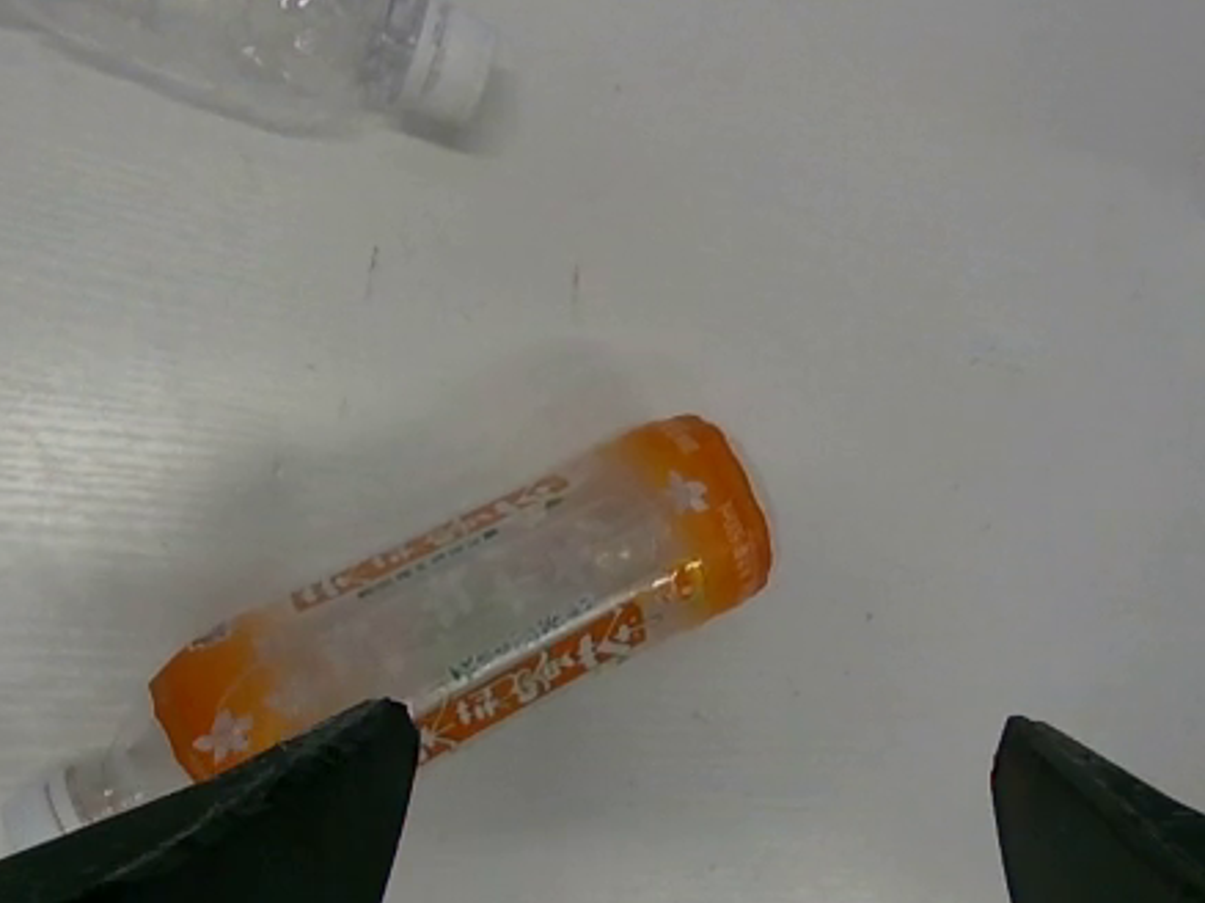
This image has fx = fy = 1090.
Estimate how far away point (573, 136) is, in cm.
34.7
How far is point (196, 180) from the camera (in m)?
0.304
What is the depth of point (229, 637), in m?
0.280
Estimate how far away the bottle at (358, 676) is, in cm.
28.6
